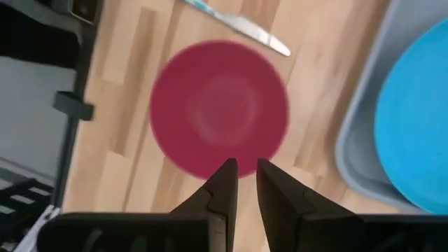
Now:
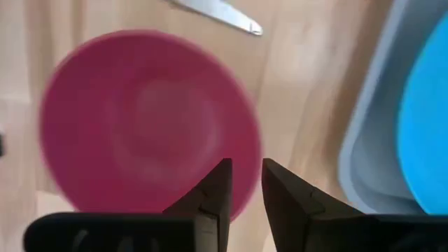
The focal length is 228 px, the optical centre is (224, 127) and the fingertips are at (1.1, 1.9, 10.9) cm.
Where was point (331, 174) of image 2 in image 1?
[329, 161]
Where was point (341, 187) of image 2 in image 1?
[338, 169]
